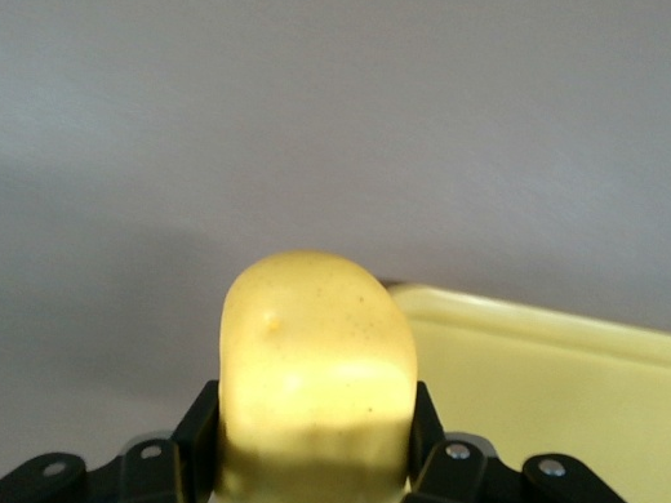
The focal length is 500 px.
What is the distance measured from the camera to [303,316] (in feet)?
0.404

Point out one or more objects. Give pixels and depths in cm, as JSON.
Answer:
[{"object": "potato", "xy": [315, 375], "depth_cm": 11.7}]

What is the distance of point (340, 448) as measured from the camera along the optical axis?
0.119 m

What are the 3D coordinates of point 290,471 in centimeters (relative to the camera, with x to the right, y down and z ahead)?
(-1.0, 5.2, 11.9)

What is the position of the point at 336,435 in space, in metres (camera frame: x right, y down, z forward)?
(0.000, 0.043, 0.119)

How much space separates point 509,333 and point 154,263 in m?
0.210

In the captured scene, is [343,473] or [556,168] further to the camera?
[556,168]

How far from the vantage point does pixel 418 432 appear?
0.426 feet

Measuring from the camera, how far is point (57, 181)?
0.273 metres

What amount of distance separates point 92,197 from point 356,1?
0.181 metres

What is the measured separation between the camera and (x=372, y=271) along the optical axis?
29.0 centimetres

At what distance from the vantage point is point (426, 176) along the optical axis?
0.285 meters

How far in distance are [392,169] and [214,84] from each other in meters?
0.109

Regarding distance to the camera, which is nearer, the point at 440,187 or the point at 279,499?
the point at 279,499

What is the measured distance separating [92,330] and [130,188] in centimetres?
8.3

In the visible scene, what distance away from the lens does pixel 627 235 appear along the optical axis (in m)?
0.299

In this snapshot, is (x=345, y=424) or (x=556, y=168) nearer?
(x=345, y=424)

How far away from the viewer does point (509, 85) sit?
0.925ft
